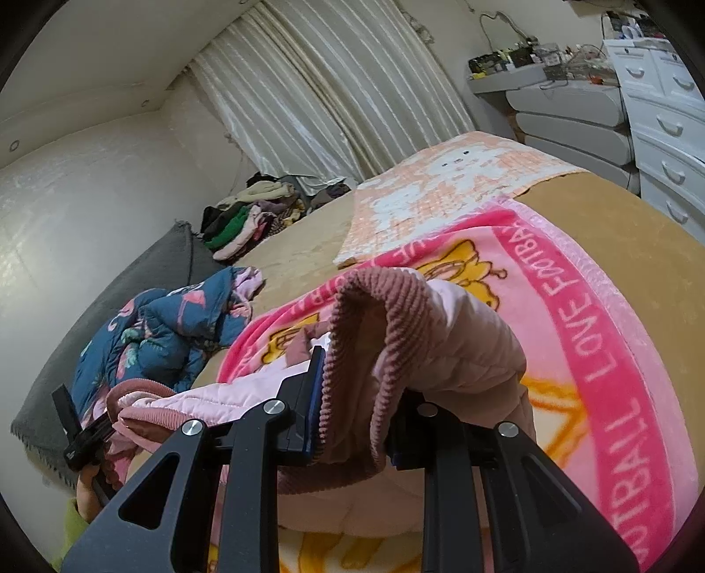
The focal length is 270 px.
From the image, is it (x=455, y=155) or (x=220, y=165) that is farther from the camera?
(x=220, y=165)

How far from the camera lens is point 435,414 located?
2.85 inches

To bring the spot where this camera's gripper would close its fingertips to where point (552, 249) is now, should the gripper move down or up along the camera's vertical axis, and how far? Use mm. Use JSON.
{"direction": "up", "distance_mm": 106}

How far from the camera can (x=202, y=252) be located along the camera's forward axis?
2.023 meters

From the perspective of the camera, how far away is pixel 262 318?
82.0 centimetres

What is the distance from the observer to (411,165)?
4.280 feet

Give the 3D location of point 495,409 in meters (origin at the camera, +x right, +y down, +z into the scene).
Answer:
(0.065, 0.054, 0.101)

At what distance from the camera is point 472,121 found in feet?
6.805

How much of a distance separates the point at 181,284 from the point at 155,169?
1424 millimetres

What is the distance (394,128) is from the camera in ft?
7.246

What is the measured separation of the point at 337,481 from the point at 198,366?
102.7cm

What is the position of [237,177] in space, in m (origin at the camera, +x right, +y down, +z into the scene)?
(-1.255, -1.229, 2.611)

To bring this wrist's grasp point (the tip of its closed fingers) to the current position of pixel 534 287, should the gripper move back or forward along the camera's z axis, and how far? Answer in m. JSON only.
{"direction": "forward", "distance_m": 0.219}

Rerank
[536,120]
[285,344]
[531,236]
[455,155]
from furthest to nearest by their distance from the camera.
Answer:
[536,120], [455,155], [285,344], [531,236]

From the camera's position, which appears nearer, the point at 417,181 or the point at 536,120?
the point at 417,181

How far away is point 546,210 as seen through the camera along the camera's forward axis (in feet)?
1.475

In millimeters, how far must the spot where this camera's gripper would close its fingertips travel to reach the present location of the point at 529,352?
282

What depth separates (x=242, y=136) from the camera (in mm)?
2293

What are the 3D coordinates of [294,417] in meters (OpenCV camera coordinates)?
(-0.017, 0.039, 0.075)

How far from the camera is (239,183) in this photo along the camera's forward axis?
8.665 feet

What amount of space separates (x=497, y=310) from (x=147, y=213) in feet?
8.585

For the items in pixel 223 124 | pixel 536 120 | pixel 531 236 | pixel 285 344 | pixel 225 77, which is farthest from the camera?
pixel 223 124

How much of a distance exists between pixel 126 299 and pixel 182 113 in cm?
235.1

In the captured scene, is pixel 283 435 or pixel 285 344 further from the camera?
pixel 285 344

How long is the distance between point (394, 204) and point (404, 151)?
1.717 meters

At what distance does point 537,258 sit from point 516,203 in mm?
210

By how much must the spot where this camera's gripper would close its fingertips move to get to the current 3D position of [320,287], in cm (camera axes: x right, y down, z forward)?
(-8.0, -4.1, 57.4)
